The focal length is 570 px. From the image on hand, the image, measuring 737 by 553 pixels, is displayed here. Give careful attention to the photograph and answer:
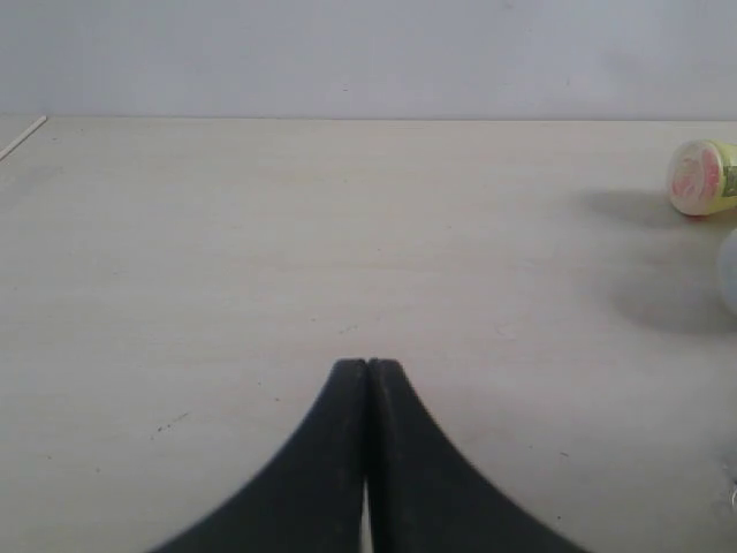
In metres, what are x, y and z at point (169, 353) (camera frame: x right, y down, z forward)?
(-0.126, 0.065, 0.365)

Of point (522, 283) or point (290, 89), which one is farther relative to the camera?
point (290, 89)

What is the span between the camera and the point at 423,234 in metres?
0.472

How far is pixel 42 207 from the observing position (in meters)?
0.510

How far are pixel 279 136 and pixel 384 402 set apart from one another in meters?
0.567

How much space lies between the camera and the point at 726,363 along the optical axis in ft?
1.158

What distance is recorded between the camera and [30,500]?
28.3cm

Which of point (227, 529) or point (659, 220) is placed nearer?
point (227, 529)

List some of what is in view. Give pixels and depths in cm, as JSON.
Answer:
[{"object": "yellow bottle", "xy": [700, 177], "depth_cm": 45.1}]

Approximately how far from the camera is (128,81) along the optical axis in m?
0.651

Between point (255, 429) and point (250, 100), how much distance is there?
44.6 centimetres

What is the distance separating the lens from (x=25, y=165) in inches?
22.73

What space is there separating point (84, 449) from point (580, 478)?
0.261 meters

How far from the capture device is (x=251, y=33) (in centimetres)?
61.5

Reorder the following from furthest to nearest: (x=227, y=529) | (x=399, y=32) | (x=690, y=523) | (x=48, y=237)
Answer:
(x=399, y=32), (x=48, y=237), (x=690, y=523), (x=227, y=529)

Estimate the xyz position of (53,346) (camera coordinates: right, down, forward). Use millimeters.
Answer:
(-202, 62, 370)

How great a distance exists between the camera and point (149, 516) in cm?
27.6

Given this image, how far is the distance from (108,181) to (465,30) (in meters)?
0.397
